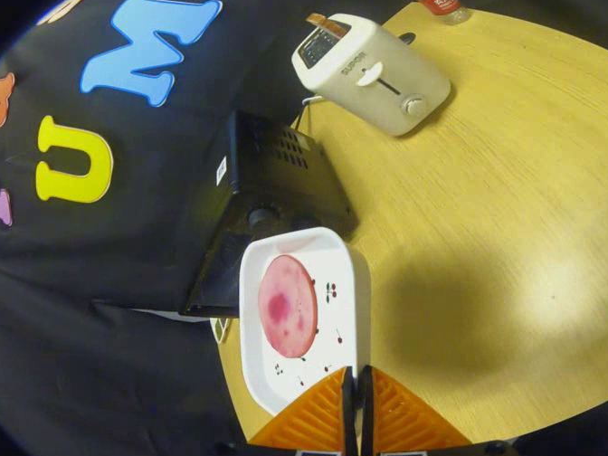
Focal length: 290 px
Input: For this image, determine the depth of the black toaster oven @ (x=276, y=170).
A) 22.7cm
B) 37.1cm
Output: B)
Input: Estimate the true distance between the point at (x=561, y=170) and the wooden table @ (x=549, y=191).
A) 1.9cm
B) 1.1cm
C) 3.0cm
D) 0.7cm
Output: C)
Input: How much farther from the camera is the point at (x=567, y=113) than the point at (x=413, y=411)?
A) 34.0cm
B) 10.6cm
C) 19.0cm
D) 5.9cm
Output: B)
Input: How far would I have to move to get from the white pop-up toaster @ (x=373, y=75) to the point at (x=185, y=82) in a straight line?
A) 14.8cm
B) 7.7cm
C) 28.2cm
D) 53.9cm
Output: D)
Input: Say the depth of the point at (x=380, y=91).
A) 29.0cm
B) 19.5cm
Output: A)
